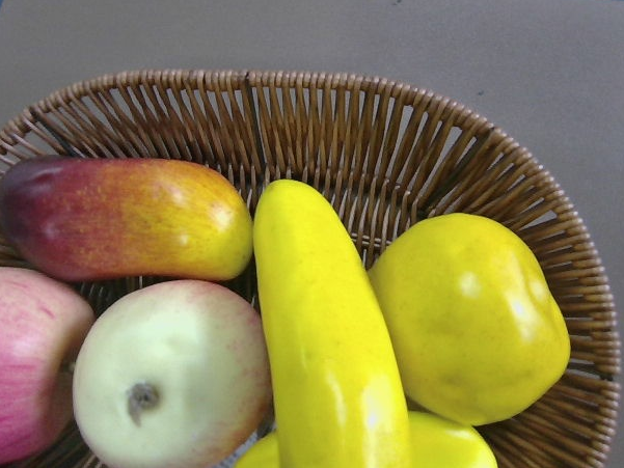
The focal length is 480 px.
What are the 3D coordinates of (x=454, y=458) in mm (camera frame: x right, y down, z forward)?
(48, 76, 164)

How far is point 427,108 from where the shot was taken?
198 mm

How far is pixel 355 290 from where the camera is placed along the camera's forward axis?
0.164 metres

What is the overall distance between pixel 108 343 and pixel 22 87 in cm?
19.2

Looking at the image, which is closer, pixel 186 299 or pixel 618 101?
pixel 186 299

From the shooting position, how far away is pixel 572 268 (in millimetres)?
189

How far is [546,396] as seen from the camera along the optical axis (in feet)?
0.647

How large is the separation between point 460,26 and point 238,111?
0.121 meters

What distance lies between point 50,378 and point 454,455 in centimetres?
16.0

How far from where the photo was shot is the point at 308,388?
142mm

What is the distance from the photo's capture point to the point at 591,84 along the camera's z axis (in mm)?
228

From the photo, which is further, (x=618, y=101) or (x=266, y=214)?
(x=618, y=101)

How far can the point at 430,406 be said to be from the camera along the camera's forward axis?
0.169 m

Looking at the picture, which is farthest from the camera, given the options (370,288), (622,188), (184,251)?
(622,188)

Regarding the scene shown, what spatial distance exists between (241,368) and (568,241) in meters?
0.136

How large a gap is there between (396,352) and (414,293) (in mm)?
22

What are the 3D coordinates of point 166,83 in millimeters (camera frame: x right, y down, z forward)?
(-66, -69, 218)

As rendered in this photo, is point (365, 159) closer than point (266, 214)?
No

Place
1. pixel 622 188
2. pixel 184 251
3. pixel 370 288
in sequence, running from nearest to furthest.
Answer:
pixel 370 288 < pixel 184 251 < pixel 622 188

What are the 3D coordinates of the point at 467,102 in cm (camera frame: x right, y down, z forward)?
(7.7, -6.6, 23.8)

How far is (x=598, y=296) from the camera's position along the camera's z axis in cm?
18.3

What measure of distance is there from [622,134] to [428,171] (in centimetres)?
9.4

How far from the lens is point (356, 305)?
0.520ft
